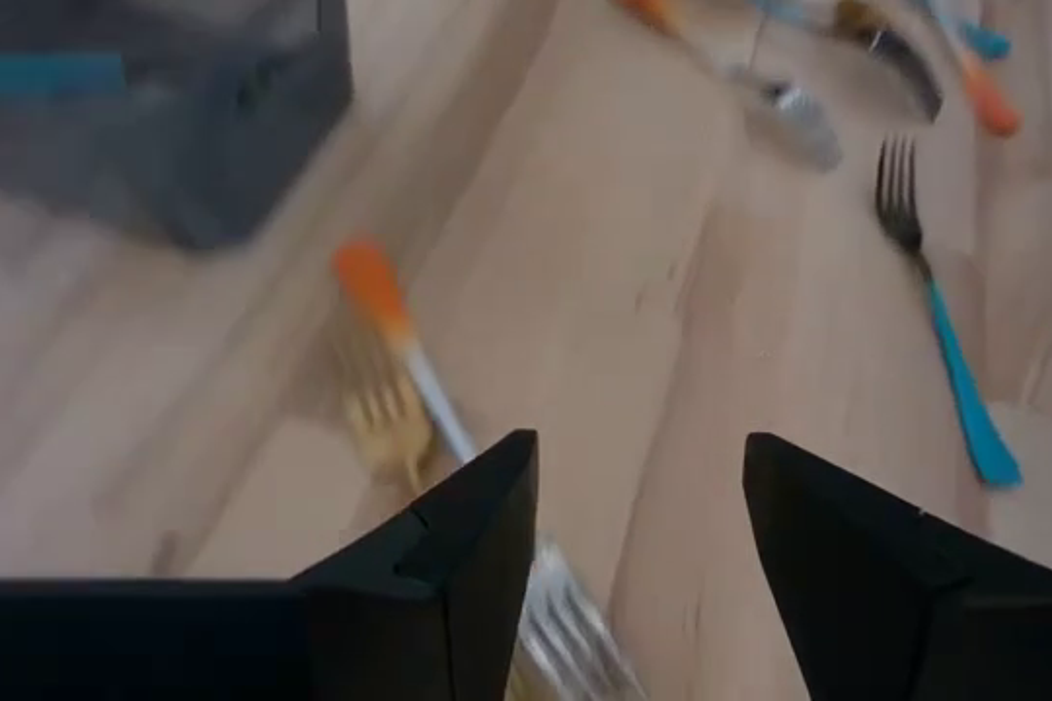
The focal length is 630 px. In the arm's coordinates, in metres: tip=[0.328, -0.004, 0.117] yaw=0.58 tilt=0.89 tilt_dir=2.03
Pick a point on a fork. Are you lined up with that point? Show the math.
Fork: at (992, 458)
Spot straight below the gripper: (570, 594)
Error right in the picture ≈ 0.176 m
Error up in the picture ≈ 0.057 m
Picture right, in the arm's axes = (cos(yaw), sin(yaw)) = (cos(0.58), sin(0.58)) = (0.836, 0.548)
Picture up, in the arm's axes = (-sin(yaw), cos(yaw)) = (-0.548, 0.836)
Move = error right × picture right + error up × picture up = 0.176 × (0.836, 0.548) + 0.057 × (-0.548, 0.836) = (0.116, 0.144) m
Target = tip + move = (0.328, -0.004) + (0.116, 0.144) = (0.444, 0.140) m
Length of the move = √(0.116² + 0.144²) = 0.185 m
Lined up (within 0.02 m)? 0.185 ≥ 0.02, so no
